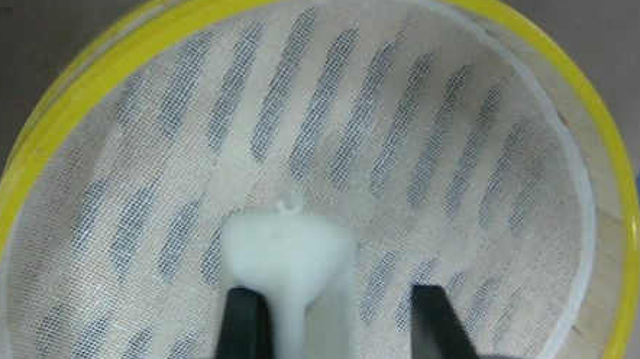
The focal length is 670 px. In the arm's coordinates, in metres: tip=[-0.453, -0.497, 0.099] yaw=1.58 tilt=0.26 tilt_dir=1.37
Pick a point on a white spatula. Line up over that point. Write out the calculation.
White spatula: pixel (287, 264)
Spot straight below the gripper: (332, 326)
Offset right in the image ≈ -0.010 m
Offset up in the image ≈ 0.016 m
Image right, in the arm's axes = (cos(yaw), sin(yaw)) = (cos(1.58), sin(1.58)) = (-0.009, 1.000)
Image up, in the arm's axes = (-sin(yaw), cos(yaw)) = (-1.000, -0.009)
Move = offset right * image right + offset up * image up = -0.010 * (-0.009, 1.000) + 0.016 * (-1.000, -0.009) = (-0.016, -0.010) m
Goal = tip + move = (-0.453, -0.497) + (-0.016, -0.010) = (-0.469, -0.507) m
Distance to move = sqrt((-0.016)^2 + (-0.010)^2) = 0.019 m
Lined up already (within 0.02 m)? 0.019 < 0.02, so yes
